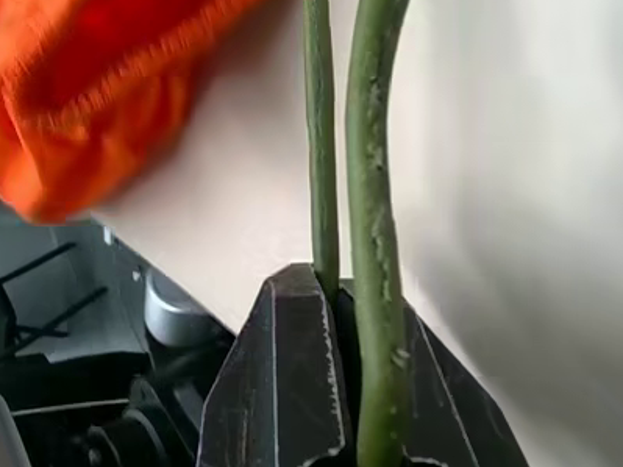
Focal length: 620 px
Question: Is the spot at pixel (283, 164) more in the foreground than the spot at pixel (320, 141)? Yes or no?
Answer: no

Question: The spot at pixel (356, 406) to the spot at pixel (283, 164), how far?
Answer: 7.9 cm

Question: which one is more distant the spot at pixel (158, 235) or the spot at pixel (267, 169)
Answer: the spot at pixel (158, 235)

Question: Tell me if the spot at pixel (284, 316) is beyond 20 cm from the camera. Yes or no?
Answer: no

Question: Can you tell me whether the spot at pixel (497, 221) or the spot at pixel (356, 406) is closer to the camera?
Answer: the spot at pixel (356, 406)

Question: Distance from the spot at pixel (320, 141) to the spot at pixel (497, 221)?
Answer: 3.7 cm

